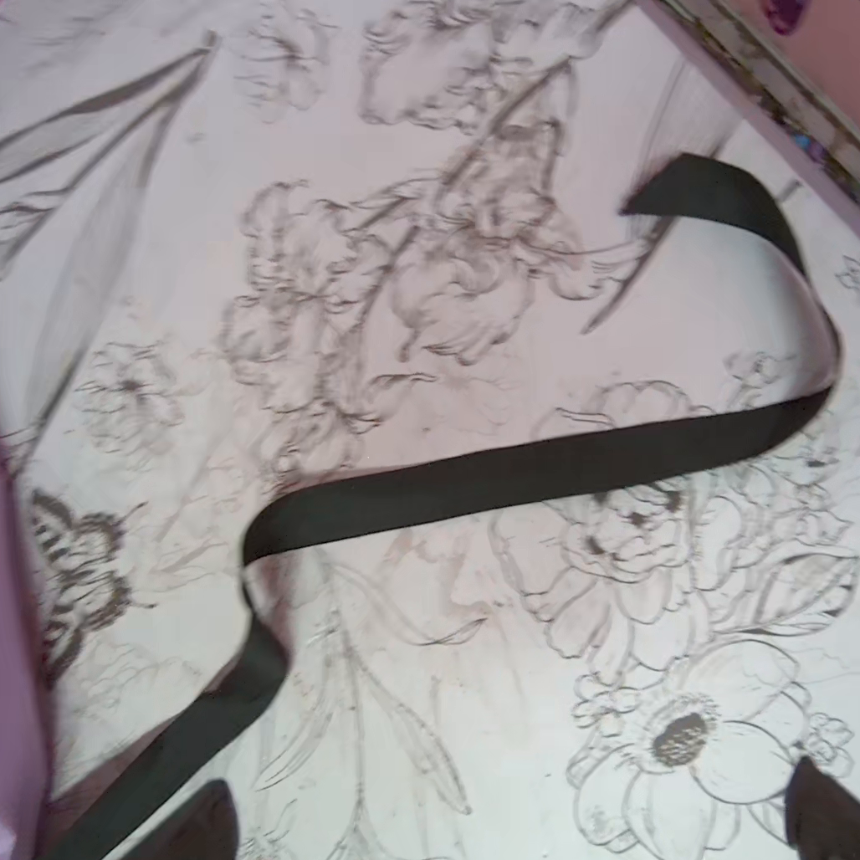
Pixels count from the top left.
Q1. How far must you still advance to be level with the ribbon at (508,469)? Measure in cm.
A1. 15.6cm

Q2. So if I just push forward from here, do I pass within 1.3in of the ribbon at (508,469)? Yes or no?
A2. Yes

